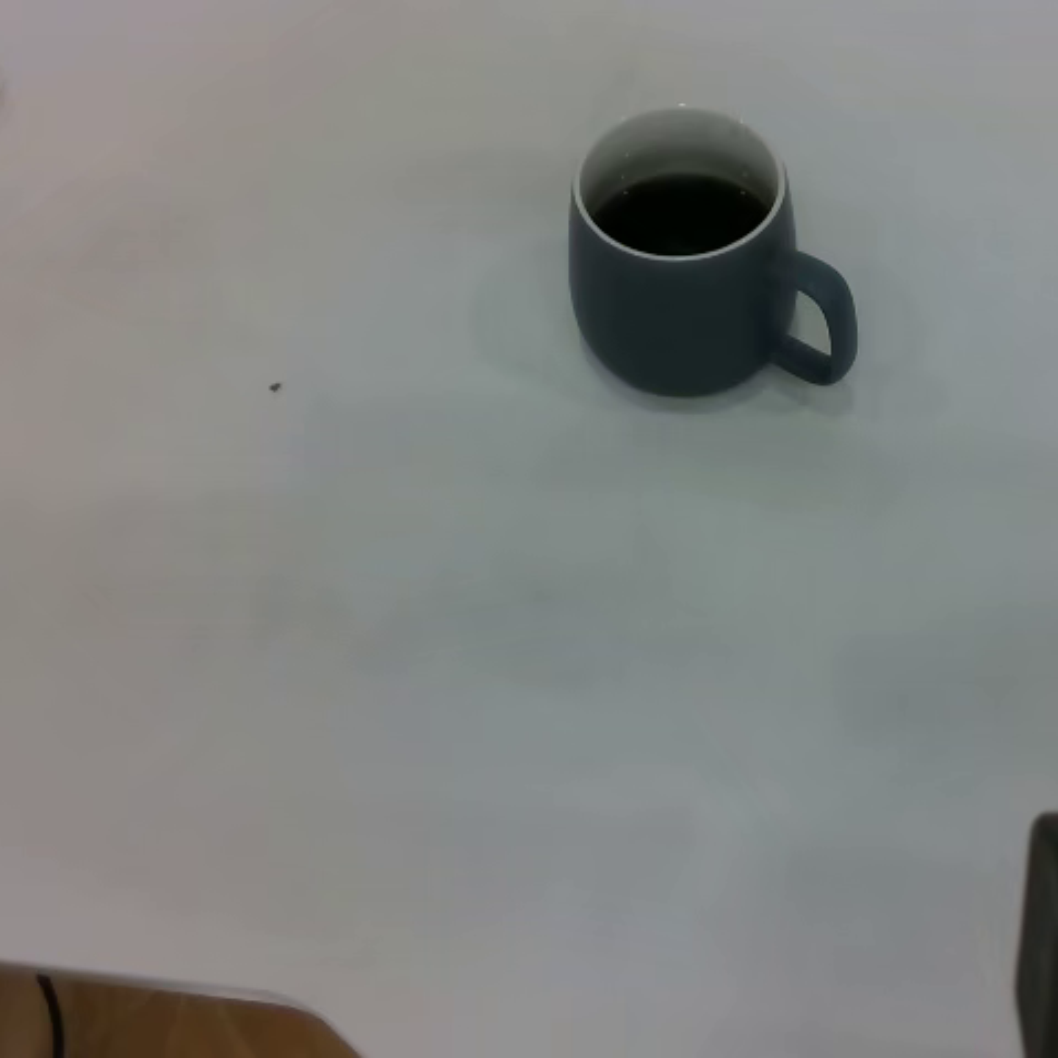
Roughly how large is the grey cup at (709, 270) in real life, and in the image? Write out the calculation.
True span ≈ 11.4 cm
Edge pixels: (694, 111), (721, 392)
Apparent span = √((721 - 694)² + (392 - 111)²) = 282 px
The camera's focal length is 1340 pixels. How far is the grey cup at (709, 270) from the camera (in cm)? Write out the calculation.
Distance = focal length · true span / apparent span = 1340 · 11.4 / 282 = 54.2 cm
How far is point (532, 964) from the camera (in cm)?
45.8
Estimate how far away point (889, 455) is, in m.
0.560
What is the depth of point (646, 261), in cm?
49.7
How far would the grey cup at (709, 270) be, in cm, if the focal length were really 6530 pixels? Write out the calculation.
Distance = focal length · true span / apparent span = 6530 · 11.4 / 282 = 264.0 cm
